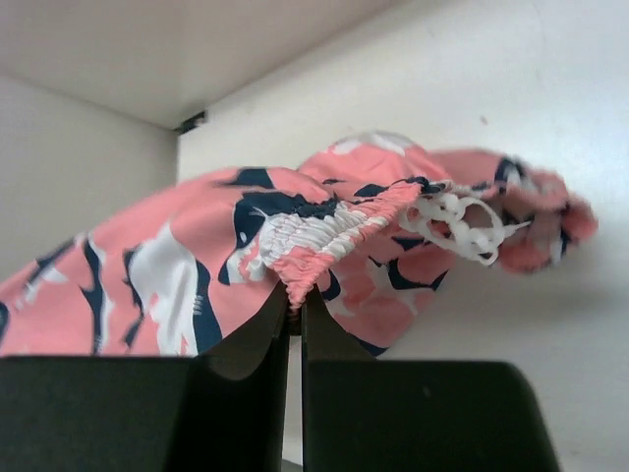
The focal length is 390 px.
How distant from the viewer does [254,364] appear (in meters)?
0.07

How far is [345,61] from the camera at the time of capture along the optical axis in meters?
0.67

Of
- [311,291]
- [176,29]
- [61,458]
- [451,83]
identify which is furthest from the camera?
[176,29]

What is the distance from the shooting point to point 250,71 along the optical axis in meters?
0.75

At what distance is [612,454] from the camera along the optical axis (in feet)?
1.24

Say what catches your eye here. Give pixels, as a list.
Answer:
- gathered elastic waistband (324,236)
- white drawstring (457,221)

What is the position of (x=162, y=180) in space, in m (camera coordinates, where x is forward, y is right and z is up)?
(0.968, -0.384, 0.155)

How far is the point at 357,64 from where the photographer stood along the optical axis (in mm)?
650

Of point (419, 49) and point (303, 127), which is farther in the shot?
point (303, 127)

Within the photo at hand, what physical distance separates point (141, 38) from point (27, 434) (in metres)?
0.79

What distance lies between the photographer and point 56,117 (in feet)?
2.62

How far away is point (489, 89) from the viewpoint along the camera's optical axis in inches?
19.76

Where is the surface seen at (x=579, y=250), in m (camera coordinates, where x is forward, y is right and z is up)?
(0.417, 0.290, -0.009)

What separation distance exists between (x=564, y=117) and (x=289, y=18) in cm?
42.4

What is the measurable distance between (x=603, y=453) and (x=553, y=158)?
12.43 inches

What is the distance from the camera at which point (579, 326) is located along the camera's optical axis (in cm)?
40.8

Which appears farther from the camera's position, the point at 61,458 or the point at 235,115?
the point at 235,115

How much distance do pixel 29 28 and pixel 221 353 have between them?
2.713 feet
